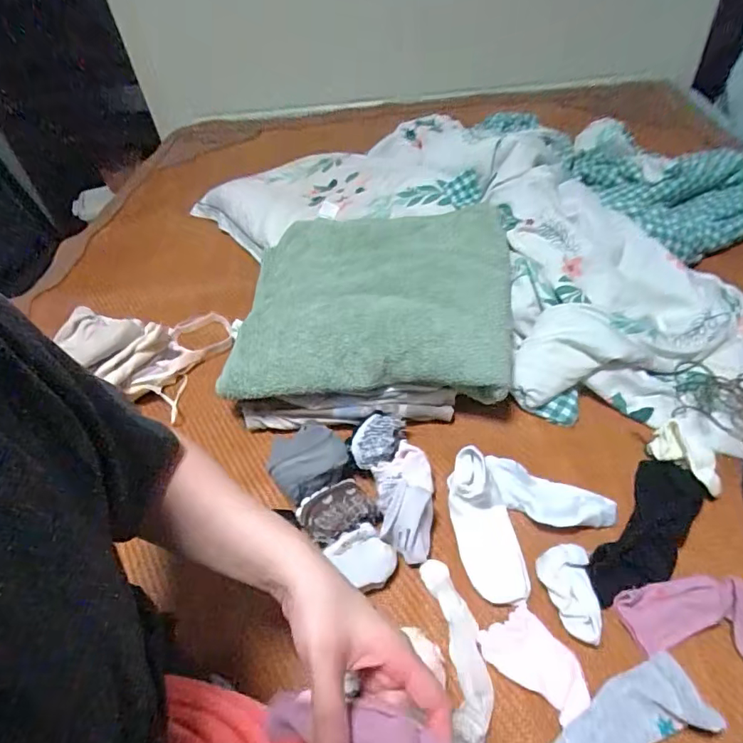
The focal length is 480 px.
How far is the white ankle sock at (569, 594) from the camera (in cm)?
49.2
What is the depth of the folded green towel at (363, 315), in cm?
74.9
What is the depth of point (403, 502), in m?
0.539
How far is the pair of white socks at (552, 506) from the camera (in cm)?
54.8
